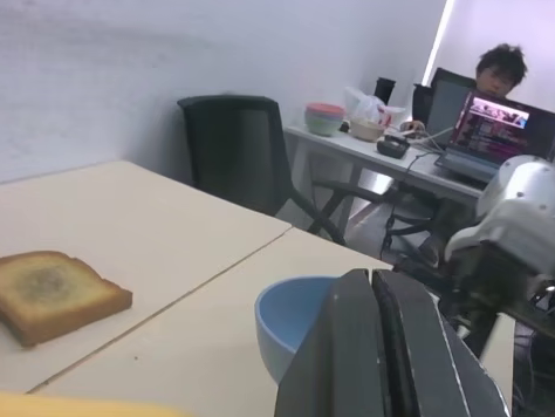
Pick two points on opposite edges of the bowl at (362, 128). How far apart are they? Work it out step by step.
Physical size ≈ 10.4 cm
Endpoints: (350, 125), (382, 135)
Size in pixels = √((382 - 350)² + (135 - 125)²) = 34 px
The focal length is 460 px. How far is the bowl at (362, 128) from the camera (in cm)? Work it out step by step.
Distance = focal length · physical size / size in pixels = 460 · 10.4 / 34 = 140.7 cm
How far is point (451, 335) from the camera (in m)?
0.072
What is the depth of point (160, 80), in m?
0.882
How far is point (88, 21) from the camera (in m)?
0.719
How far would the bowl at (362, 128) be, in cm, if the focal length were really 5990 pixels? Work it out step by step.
Distance = focal length · physical size / size in pixels = 5990 · 10.4 / 34 = 1832.2 cm
